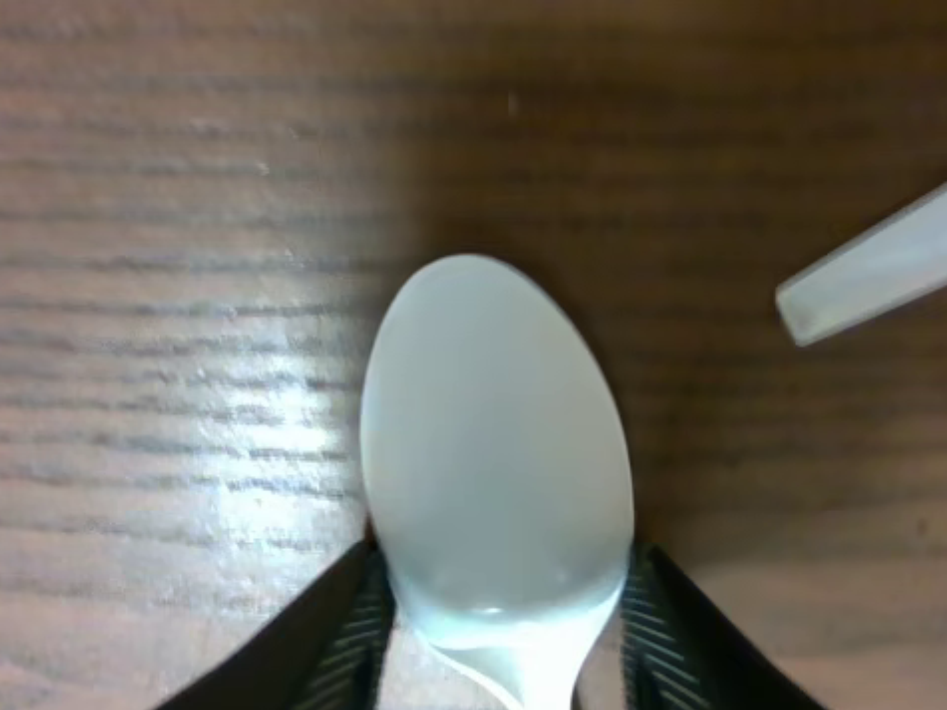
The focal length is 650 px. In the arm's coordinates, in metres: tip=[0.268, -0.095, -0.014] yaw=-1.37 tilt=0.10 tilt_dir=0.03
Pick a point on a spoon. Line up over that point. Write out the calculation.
Spoon: pixel (493, 431)
Spot straight below the gripper: (501, 593)
Offset right in the image ≈ -0.001 m
Offset up in the image ≈ 0.028 m
Image right, in the arm's axes = (cos(yaw), sin(yaw)) = (cos(-1.37), sin(-1.37)) = (0.199, -0.980)
Image up, in the arm's axes = (-sin(yaw), cos(yaw)) = (0.980, 0.199)
Move = offset right · image right + offset up · image up = -0.001 · (0.199, -0.980) + 0.028 · (0.980, 0.199) = (0.027, 0.007) m
Goal = tip + move = (0.268, -0.095) + (0.027, 0.007) = (0.295, -0.088) m
Length of the move = √(0.027² + 0.007²) = 0.028 m
Lined up already (within 0.02 m)? 0.028 ≥ 0.02, so no
